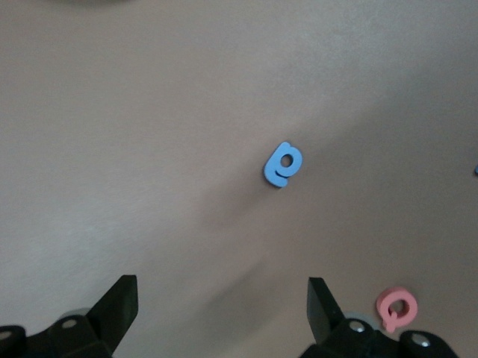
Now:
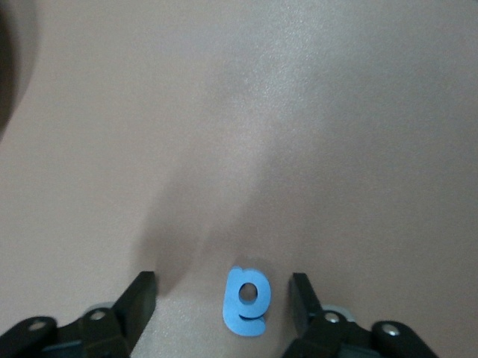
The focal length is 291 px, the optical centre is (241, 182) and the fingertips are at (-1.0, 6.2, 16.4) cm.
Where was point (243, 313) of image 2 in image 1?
[279, 170]
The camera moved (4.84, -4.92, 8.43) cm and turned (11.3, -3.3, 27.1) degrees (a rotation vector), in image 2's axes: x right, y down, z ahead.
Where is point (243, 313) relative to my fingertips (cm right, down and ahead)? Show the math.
In image 1: (279, 170)
Lens distortion: small
With the camera's turn undone = (279, 170) rotated by (-11.3, 3.3, -27.1) degrees = (300, 205)
Parallax in y = 205 - 313 = -108 px
Pixels from centre = 205 - 182 = 23 px
Depth = (focal length * move down - pixels from centre * move ahead) / parallax = (291 * (-4.92) - 23 * 8.43) / (-108) = (-1431.72 - 193.89) / (-108) = -1625.61 / (-108) = 15.1 cm
Right of the camera = (x - centre x) * depth / focal length = (243 - 241) * 15.1 / 291 = 0.1 cm
Down from the camera = (y - centre y) * depth / focal length = (313 - 182) * 15.1 / 291 = 6.8 cm
Offset = (right, down, depth) - fingertips = (0.1, 6.8, 15.1) - (-1.0, 6.2, 16.4) = (1.1, 0.6, -1.3) cm
If I closed now, would that point be between the fingertips? yes
